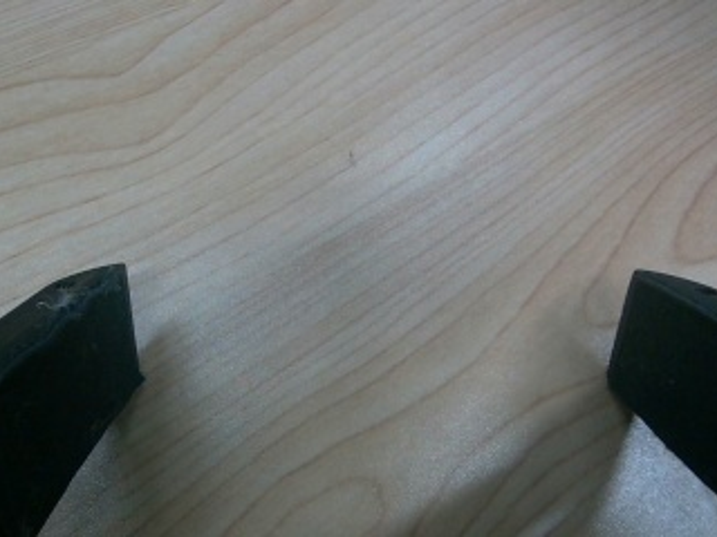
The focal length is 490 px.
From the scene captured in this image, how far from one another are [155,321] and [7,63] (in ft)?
0.292

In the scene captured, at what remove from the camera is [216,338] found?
9.7 cm

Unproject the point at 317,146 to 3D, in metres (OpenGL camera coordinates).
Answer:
(-0.010, 0.030, -0.119)

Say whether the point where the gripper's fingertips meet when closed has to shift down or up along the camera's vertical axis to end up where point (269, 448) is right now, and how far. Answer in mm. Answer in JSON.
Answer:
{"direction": "down", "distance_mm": 26}

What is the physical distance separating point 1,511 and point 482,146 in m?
0.115

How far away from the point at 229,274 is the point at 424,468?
5.5 centimetres

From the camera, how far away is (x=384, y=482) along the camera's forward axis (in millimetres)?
89

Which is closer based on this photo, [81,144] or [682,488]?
[682,488]

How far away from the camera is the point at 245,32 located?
13.4cm

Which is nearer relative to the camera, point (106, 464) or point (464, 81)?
point (106, 464)

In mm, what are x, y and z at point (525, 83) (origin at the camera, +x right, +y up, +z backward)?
(44, 49, -132)

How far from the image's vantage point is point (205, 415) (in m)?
0.091

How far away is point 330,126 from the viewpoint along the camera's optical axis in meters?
0.122

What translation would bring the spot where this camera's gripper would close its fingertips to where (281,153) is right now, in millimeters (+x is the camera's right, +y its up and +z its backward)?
(-21, 36, -4)

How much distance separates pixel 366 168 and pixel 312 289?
0.110ft

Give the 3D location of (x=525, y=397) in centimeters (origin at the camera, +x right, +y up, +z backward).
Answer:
(3.2, -2.5, -9.7)

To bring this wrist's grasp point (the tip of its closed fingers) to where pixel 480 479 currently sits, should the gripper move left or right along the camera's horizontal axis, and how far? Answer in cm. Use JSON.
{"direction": "right", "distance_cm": 2.0}

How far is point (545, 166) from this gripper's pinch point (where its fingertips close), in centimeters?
5.4

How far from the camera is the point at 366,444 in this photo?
9.1 centimetres

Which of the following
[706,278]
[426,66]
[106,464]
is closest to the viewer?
[106,464]

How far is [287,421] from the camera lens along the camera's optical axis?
92mm

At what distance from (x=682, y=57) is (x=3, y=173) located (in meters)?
0.180

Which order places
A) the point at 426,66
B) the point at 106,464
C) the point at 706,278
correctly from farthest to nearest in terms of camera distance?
1. the point at 426,66
2. the point at 706,278
3. the point at 106,464

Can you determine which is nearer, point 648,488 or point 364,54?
point 648,488

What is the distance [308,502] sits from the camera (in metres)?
0.086

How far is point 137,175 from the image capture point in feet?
0.369
